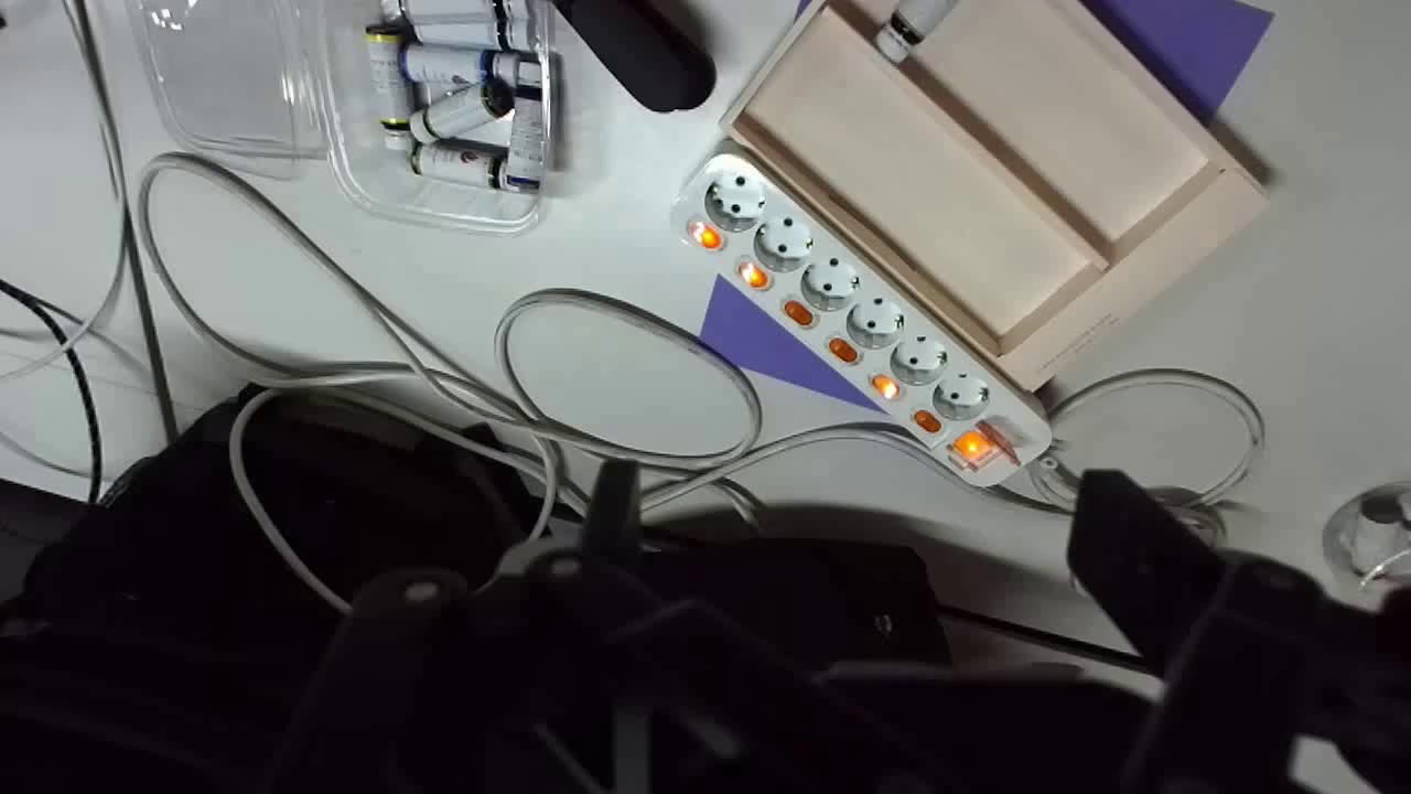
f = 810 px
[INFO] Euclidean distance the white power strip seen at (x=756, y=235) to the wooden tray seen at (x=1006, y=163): 17 cm
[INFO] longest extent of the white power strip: 31 cm
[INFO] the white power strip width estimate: 7 cm
